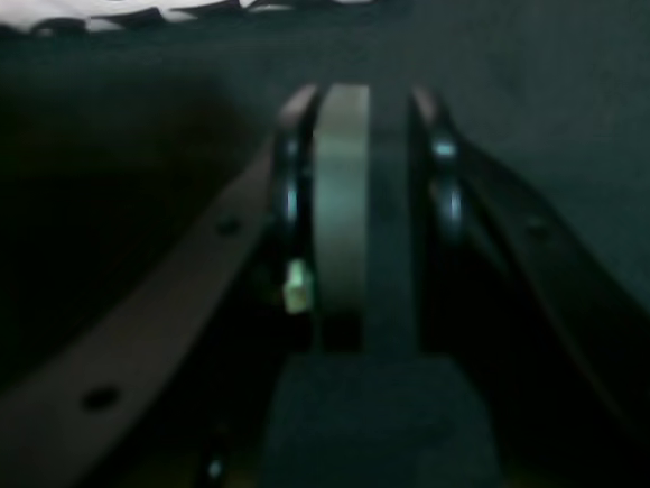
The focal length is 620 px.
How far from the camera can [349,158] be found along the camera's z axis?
95mm

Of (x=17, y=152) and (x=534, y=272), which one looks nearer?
(x=534, y=272)

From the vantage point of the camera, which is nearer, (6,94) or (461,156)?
(461,156)

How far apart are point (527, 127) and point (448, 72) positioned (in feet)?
0.104

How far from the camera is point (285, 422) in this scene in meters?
0.229

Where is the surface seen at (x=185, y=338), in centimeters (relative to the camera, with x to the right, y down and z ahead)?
(-1.4, 1.0, 6.8)

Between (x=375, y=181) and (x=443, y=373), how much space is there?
0.073 m

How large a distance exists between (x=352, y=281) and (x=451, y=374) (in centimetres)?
13.4

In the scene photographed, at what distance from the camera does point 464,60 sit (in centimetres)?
18.9

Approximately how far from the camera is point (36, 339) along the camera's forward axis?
0.739 feet

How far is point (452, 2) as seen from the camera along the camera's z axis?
0.185m

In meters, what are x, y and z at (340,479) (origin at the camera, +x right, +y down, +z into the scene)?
(0.007, 0.085, 0.235)

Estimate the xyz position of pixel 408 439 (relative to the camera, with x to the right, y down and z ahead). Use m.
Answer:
(0.031, 0.070, 0.229)

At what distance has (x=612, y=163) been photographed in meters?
0.195

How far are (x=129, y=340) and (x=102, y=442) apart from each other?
0.046ft

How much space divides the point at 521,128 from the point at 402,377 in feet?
0.315

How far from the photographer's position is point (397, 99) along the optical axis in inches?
7.64

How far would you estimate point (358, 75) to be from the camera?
0.193m

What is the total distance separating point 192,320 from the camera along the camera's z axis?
0.230ft

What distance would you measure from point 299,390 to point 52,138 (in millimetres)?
119

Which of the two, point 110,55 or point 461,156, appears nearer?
point 461,156
